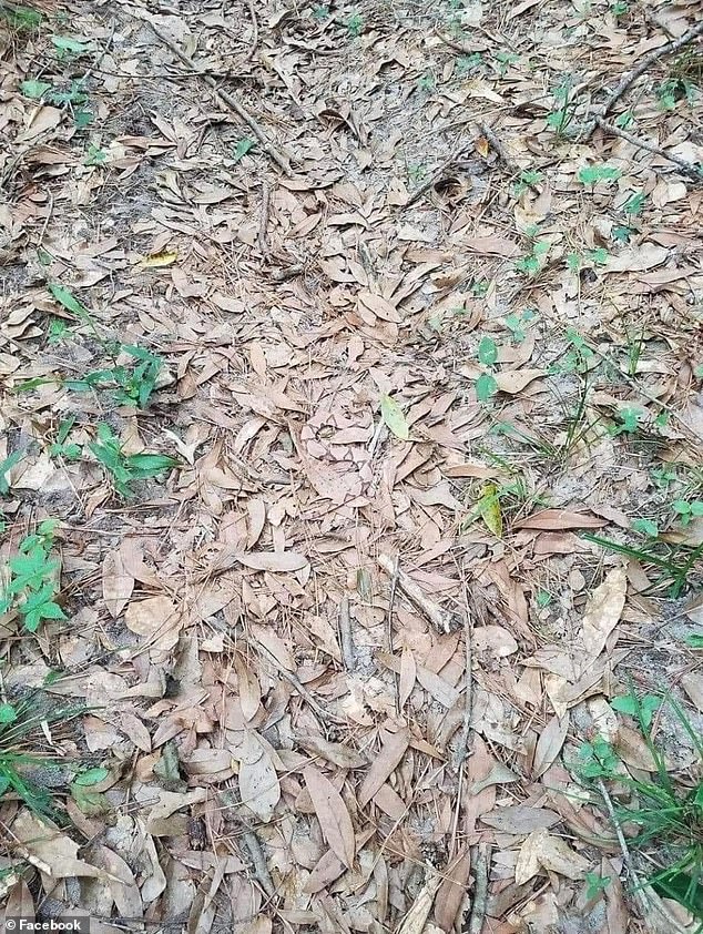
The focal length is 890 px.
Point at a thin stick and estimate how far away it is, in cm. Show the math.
Position in the image: (469, 688)
Edge pixels: (460, 765), (465, 588)
Span in the image = sqrt((465 - 460)^2 + (765 - 588)^2) = 177 px
Real span: about 15.4 cm
Depth = focal length * real span / span in the image = 890 * 15.4 / 177 = 77.4 cm
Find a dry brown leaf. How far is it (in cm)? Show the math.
Position in the image: (332, 815)
Edge pixels: (311, 765), (352, 865)
Span in the image = sqrt((352 - 311)^2 + (865 - 765)^2) = 108 px
Real span: about 9.1 cm
Depth = focal length * real span / span in the image = 890 * 9.1 / 108 = 75.0 cm
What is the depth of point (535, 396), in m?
0.962
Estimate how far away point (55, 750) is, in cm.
76.0
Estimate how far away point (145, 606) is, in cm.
84.3
